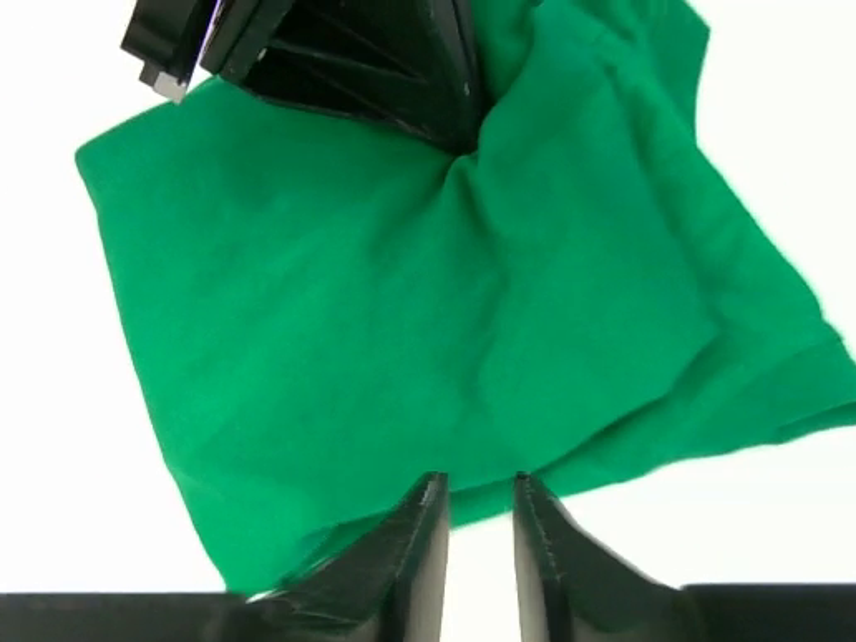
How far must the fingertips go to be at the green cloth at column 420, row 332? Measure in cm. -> That's about 7.6cm.
